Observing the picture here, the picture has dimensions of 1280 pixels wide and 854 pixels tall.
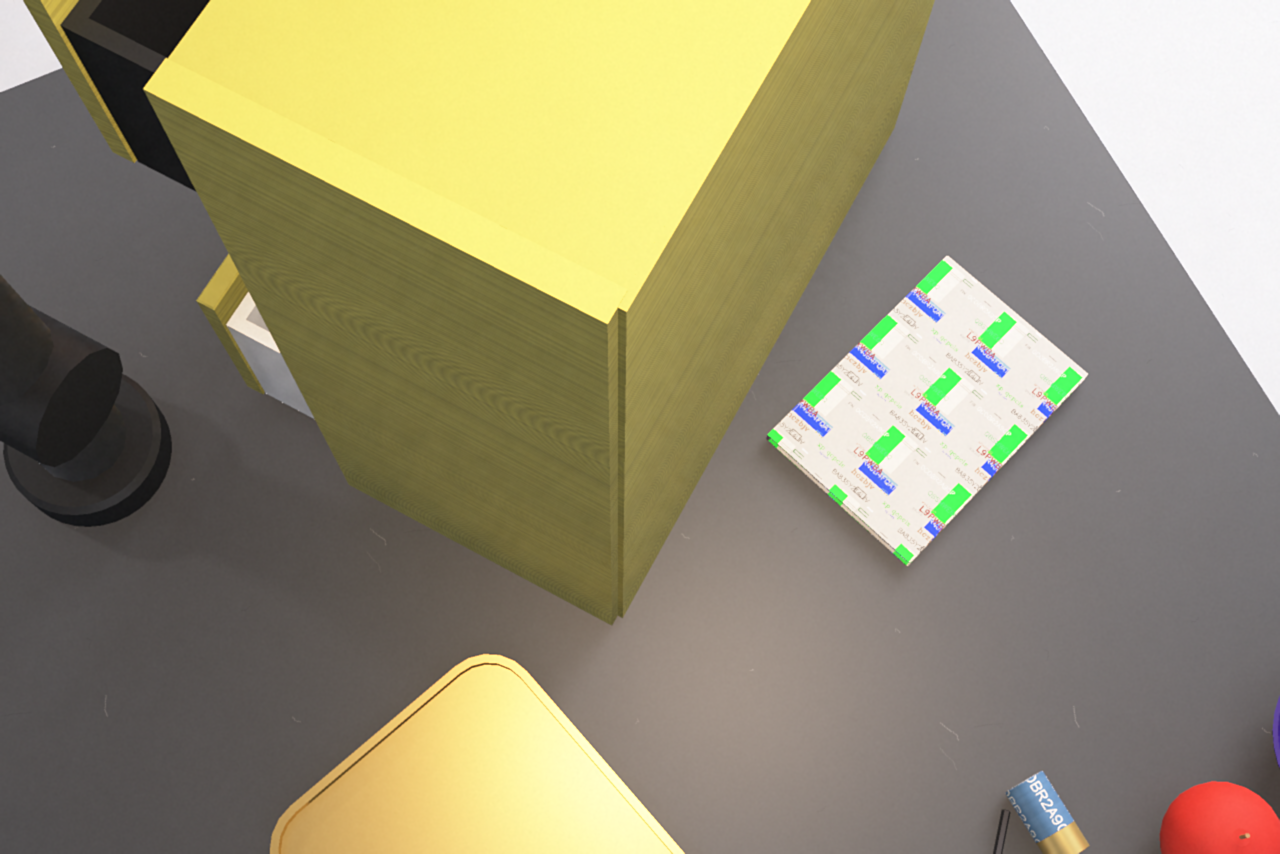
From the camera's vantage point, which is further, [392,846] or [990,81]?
[990,81]

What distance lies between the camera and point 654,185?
588 millimetres

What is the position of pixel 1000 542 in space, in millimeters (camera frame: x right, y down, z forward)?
(228, 73, 1048)

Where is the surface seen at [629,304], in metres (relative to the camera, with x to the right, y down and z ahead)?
(-0.004, -0.042, 0.573)

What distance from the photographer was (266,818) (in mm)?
986

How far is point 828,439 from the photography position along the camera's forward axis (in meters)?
1.059

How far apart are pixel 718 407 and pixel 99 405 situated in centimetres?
35.3

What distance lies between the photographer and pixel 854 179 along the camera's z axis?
1062mm

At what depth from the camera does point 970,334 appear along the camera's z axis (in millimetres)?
1084

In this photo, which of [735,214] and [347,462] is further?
[347,462]

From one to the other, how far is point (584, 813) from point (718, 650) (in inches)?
5.05

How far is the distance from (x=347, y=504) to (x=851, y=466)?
0.321 m

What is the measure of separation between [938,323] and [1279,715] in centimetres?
31.9

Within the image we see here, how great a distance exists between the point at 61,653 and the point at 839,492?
1.615ft

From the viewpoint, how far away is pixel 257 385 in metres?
1.042

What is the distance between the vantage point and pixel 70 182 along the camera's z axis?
1.123 metres

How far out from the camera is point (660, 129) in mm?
596

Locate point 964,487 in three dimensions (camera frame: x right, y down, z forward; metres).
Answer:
(0.206, 0.038, 1.049)

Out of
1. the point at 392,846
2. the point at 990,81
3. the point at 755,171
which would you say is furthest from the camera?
the point at 990,81

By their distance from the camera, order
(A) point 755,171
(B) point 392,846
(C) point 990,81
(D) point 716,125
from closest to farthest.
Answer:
(D) point 716,125, (A) point 755,171, (B) point 392,846, (C) point 990,81

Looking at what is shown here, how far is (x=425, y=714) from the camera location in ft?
3.296

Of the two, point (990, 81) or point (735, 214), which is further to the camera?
point (990, 81)

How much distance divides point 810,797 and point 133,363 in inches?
20.24
